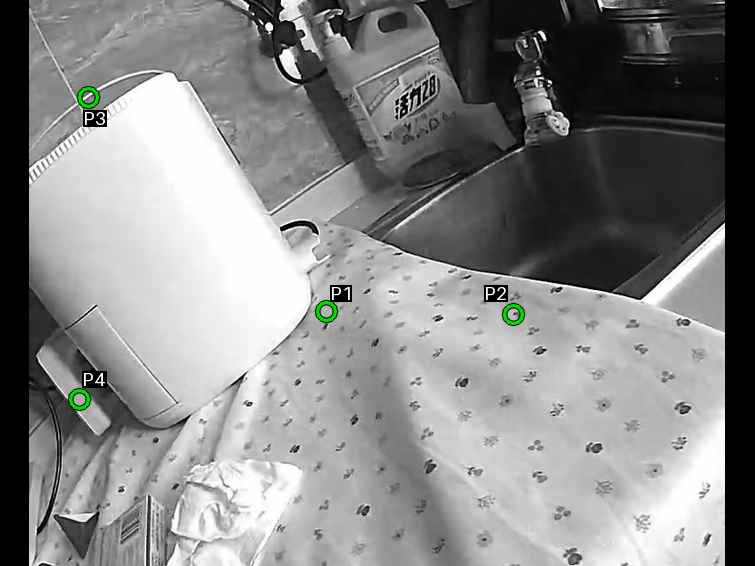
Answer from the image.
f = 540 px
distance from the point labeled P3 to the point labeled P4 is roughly 13.6 inches
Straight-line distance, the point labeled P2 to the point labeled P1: 7.2 inches.
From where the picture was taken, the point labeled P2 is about 12.9 inches away.
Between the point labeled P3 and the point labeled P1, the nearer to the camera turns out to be the point labeled P1.
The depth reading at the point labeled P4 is 18.9 inches.
